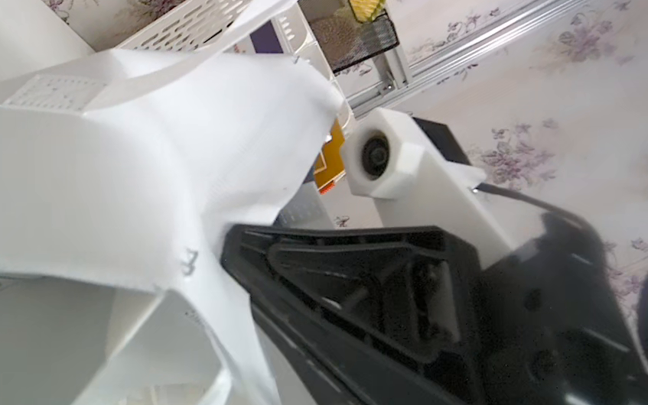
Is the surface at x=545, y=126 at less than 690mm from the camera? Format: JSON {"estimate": false}
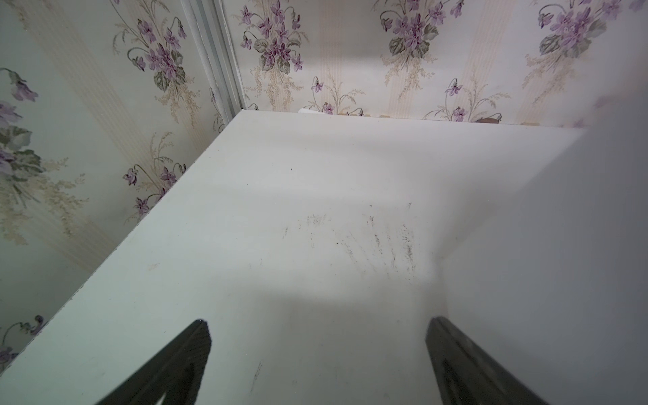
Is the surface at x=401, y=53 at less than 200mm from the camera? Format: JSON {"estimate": false}
